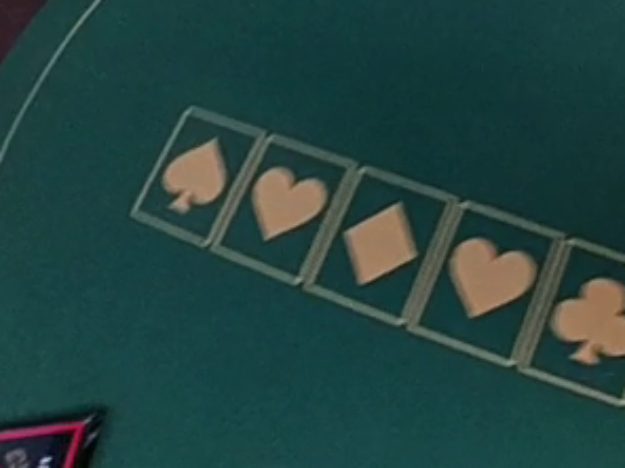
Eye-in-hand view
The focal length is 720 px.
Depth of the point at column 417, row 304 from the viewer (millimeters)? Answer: Approximately 275 mm
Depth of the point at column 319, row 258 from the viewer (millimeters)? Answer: Approximately 291 mm
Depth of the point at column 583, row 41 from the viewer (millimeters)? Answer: Approximately 291 mm
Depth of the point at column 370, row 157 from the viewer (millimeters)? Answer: Approximately 299 mm
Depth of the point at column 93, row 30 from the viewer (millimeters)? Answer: Approximately 362 mm
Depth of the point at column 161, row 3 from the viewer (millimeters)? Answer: Approximately 355 mm
